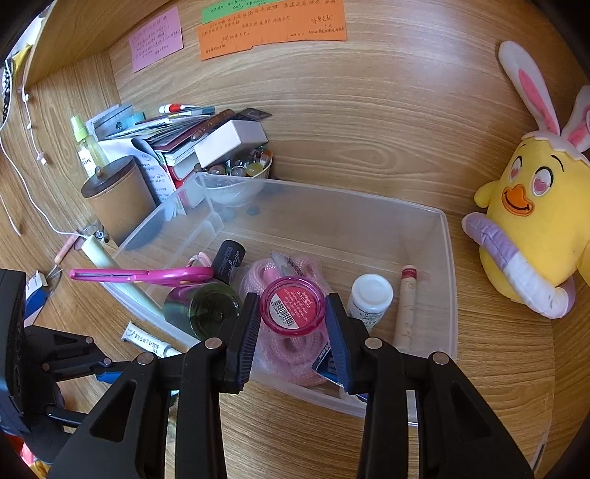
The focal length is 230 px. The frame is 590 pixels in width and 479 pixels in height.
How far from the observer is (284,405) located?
0.139 meters

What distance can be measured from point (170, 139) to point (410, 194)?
12.84 inches

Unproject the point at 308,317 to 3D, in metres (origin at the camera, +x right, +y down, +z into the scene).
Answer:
(0.009, 0.038, 0.116)

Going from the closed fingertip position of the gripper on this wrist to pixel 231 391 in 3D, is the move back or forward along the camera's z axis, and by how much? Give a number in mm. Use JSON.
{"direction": "back", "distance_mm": 65}

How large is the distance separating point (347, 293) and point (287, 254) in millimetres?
78

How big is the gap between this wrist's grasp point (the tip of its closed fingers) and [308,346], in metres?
0.030

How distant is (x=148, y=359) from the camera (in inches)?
2.50

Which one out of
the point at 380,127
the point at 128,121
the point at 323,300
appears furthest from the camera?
the point at 128,121

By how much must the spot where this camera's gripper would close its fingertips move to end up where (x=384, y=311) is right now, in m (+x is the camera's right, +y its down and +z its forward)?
(0.061, 0.008, 0.009)

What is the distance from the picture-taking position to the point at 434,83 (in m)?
0.167

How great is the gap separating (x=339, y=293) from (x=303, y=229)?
0.076 m

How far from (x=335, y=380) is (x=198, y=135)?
27.6 centimetres

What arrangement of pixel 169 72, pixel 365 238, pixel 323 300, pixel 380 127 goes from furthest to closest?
1. pixel 169 72
2. pixel 380 127
3. pixel 365 238
4. pixel 323 300

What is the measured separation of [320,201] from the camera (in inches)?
7.97

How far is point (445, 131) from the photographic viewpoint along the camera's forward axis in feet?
0.655

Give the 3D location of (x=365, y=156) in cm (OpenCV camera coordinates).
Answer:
(9.7, -11.5, 26.9)

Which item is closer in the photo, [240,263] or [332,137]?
[240,263]

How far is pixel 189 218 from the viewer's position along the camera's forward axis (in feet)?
0.788

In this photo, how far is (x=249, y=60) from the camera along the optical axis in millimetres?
224

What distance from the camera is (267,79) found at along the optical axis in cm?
23.9

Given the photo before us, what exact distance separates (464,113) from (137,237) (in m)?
0.372

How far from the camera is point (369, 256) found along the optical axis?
0.226 metres

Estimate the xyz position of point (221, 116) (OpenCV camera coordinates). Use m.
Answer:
(-0.087, -0.161, 0.244)

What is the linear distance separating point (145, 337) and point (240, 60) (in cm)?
34.7

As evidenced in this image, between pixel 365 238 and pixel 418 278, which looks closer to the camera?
pixel 418 278

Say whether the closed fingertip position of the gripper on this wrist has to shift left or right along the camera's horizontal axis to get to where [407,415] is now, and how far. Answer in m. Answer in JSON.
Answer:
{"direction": "right", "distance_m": 0.030}

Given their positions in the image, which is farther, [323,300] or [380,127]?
[380,127]
